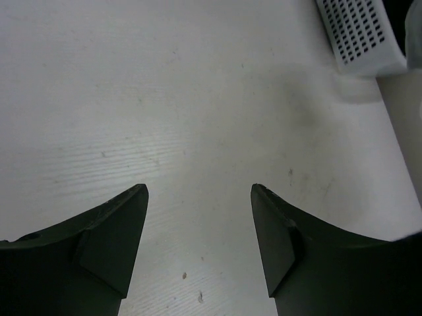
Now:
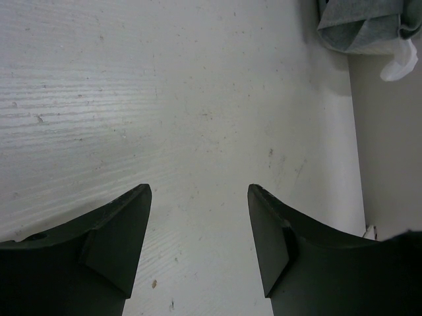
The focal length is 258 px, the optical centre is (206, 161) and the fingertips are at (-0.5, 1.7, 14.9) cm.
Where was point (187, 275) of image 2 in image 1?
[213, 273]
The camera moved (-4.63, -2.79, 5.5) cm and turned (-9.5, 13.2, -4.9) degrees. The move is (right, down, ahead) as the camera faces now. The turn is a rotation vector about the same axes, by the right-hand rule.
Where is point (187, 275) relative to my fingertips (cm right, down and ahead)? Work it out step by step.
In image 1: (213, 273)
Lens distortion: small
Corrected for the turn = (213, 273) rotated by (9.5, -13.2, 4.9) degrees = (146, 225)
Parallax in y = 225 - 275 = -50 px
Pixels from centre = 225 - 161 = 64 px
Depth = (focal length * move down - pixels from centre * move ahead) / parallax = (258 * (-2.79) - 64 * 5.5) / (-50) = (-719.82 - 352) / (-50) = -1071.82 / (-50) = 21.4 cm
Right of the camera = (x - centre x) * depth / focal length = (187 - 206) * 21.4 / 258 = -1.6 cm
Down from the camera = (y - centre y) * depth / focal length = (275 - 161) * 21.4 / 258 = 9.5 cm
Offset = (right, down, depth) - fingertips = (-1.6, 9.5, 21.4) - (-0.5, 1.7, 14.9) = (-1.1, 7.8, 6.5) cm
Between the fingers? no
